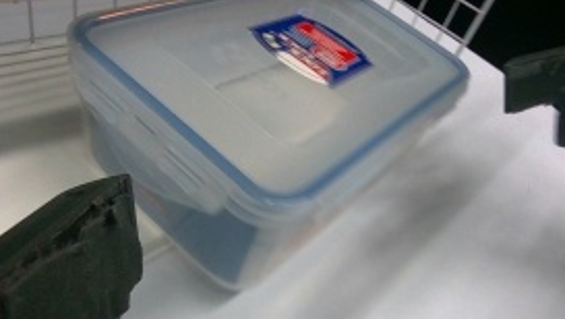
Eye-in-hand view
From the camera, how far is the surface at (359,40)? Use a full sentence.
By my estimate, the surface at (359,40) is 0.24 m from the camera.
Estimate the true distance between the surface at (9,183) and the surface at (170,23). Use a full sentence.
A string stretched from the surface at (9,183) to the surface at (170,23) would measure 0.10 m.
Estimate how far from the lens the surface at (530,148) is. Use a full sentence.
From the lens, the surface at (530,148) is about 0.39 m away.
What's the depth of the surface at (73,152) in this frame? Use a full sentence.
The range from the camera to the surface at (73,152) is 0.23 m.
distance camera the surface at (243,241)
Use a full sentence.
Relative to the camera, the surface at (243,241) sits at a depth of 0.17 m.
